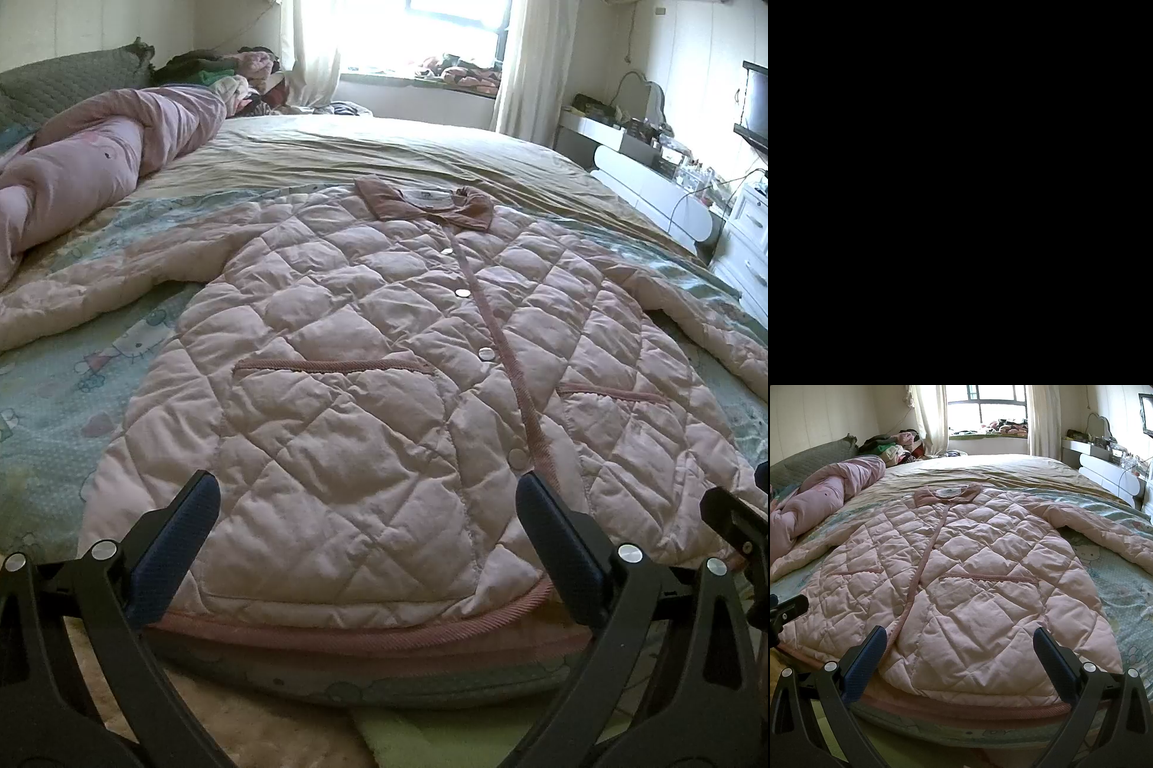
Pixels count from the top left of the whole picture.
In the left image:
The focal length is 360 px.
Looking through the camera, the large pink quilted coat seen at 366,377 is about 0.244 metres away.
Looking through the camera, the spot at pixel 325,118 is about 1.320 metres away.
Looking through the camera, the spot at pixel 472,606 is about 0.161 metres away.
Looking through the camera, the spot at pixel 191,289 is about 0.366 metres away.
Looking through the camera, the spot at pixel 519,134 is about 2.178 metres away.
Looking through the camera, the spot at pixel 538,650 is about 0.149 metres away.
